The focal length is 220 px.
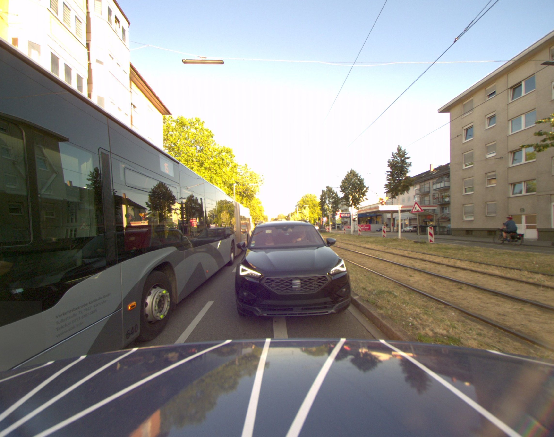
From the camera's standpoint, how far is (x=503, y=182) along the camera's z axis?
66.5 feet

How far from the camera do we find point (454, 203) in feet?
82.5

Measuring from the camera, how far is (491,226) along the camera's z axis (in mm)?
21144

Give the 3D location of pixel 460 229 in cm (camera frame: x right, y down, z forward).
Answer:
(1943, 123, 2436)

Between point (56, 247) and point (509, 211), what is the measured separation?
28163 mm

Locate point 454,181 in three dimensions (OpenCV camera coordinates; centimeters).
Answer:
(1938, -396, 2528)

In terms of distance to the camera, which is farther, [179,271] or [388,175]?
[388,175]

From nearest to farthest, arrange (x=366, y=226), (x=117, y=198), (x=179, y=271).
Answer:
(x=117, y=198)
(x=179, y=271)
(x=366, y=226)

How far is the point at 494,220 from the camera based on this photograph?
20896mm

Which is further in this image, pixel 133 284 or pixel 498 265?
pixel 498 265

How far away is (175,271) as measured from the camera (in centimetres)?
357

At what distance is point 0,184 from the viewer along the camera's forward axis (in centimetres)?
133

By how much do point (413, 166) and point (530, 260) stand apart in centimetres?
995

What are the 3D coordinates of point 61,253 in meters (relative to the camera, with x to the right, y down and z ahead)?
(-1.83, 0.30, 1.79)

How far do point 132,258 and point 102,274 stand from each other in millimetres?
831

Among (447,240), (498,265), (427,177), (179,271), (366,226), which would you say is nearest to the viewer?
(179,271)

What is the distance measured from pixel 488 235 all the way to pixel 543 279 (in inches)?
775

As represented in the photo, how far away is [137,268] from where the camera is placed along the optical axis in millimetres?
2601

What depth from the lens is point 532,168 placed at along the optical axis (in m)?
18.2

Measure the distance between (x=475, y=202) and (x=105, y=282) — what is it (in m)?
29.7

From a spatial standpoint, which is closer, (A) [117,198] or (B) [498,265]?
(A) [117,198]

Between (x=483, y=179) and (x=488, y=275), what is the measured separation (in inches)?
817

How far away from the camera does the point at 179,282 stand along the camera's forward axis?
12.3 ft
